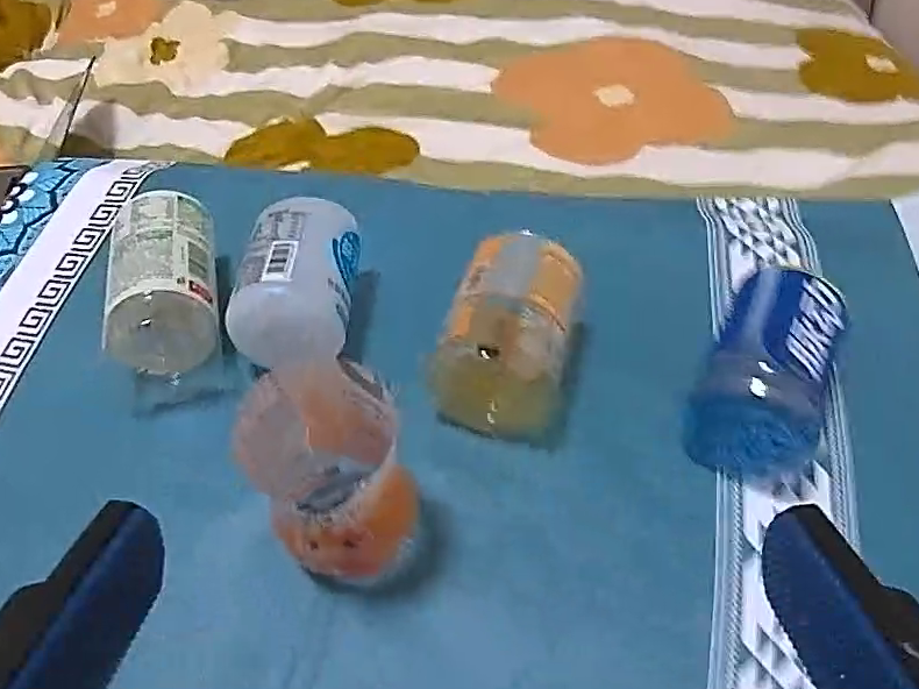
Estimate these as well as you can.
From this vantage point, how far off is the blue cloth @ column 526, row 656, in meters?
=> 0.267 m
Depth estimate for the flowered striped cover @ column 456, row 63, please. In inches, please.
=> 35.5 in
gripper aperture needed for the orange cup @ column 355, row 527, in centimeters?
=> 4.8 cm
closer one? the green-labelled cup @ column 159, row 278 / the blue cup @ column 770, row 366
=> The blue cup
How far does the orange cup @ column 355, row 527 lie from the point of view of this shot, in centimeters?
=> 25.2 cm
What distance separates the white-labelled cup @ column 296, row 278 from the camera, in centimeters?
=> 33.2 cm
